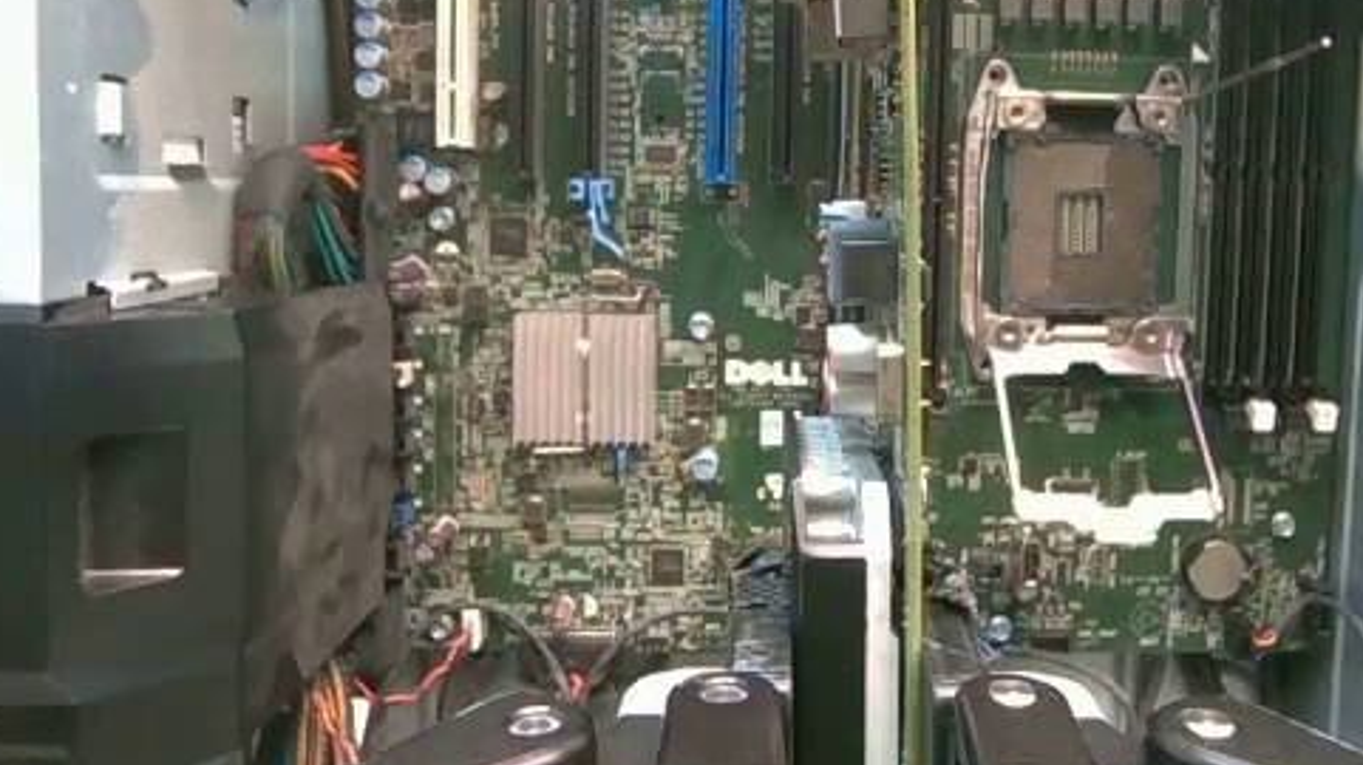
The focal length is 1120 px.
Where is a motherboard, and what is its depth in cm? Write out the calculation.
Position in the image: (647, 273)
Edge pixels: (400, 178), (1341, 178)
Span in pixels = 1341 - 400 = 941 px
True span ≈ 30.2 cm
Depth = focal length · true span / span in pixels = 1120 · 30.2 / 941 = 35.9 cm
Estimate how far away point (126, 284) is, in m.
0.232
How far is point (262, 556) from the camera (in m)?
0.249
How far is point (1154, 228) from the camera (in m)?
0.362
